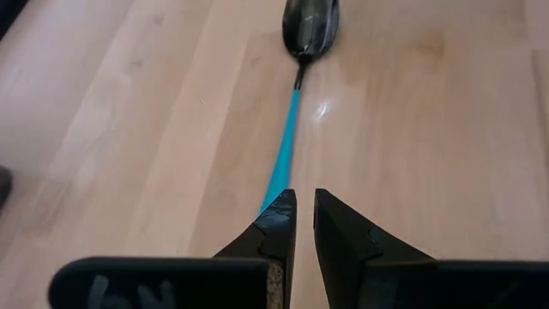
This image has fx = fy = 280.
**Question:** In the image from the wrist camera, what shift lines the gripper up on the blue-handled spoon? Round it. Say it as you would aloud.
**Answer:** right: one centimetre, then up: eight centimetres

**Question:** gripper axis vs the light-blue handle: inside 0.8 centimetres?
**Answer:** no

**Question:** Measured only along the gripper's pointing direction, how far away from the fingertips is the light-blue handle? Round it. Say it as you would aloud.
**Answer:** six centimetres

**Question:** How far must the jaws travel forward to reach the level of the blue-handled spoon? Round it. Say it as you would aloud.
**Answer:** twelve centimetres

